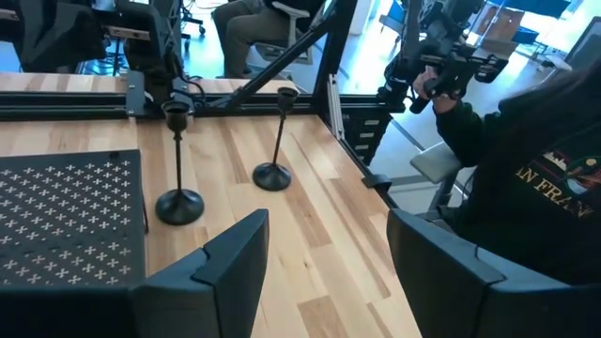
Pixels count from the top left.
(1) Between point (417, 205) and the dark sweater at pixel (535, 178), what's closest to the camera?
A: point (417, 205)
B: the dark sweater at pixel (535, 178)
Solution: B
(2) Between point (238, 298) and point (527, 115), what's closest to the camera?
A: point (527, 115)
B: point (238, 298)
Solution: B
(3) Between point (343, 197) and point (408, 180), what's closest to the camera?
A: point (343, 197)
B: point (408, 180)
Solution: A
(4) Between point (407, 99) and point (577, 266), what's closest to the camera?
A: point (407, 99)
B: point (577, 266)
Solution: B
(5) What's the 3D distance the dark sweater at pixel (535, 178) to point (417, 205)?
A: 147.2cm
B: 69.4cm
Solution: A
